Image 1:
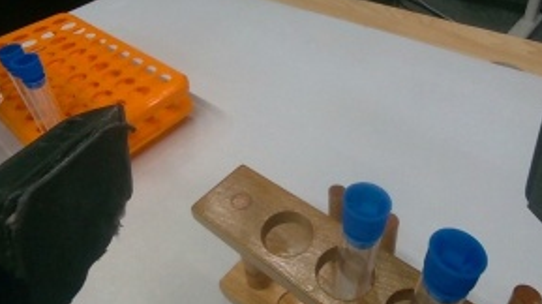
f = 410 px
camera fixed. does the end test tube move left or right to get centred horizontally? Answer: Left
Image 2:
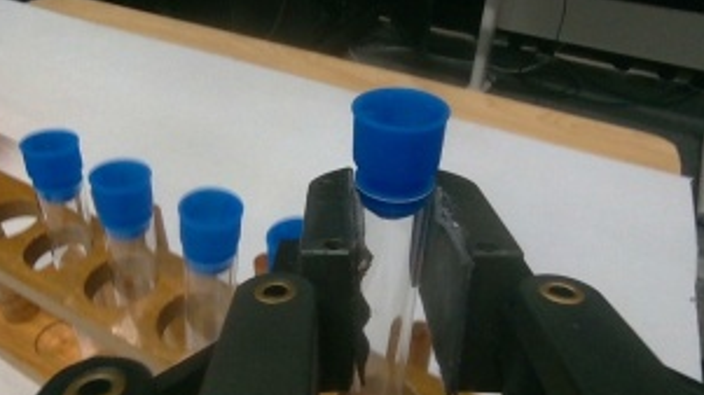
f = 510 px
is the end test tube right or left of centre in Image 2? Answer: Left
